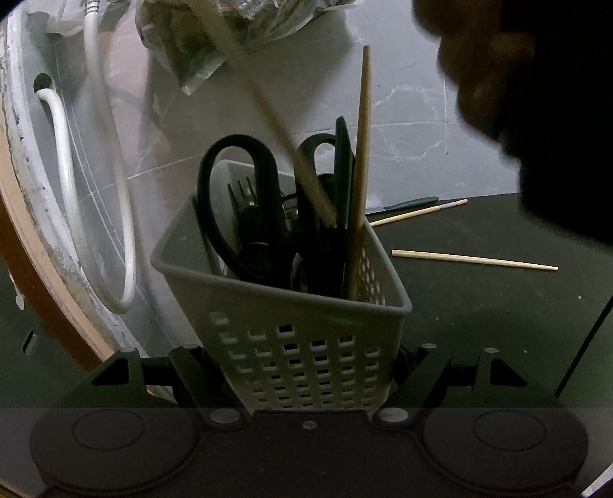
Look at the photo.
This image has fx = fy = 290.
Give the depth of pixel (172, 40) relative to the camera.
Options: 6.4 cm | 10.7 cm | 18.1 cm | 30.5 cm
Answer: 18.1 cm
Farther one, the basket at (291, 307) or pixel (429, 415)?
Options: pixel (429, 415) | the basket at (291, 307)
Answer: the basket at (291, 307)
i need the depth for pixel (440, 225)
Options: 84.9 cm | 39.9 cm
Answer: 39.9 cm
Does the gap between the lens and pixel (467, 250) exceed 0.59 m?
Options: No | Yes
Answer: No
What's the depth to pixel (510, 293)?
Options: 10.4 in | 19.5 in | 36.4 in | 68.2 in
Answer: 10.4 in
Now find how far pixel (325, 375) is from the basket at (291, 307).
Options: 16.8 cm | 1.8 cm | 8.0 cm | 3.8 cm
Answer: 3.8 cm
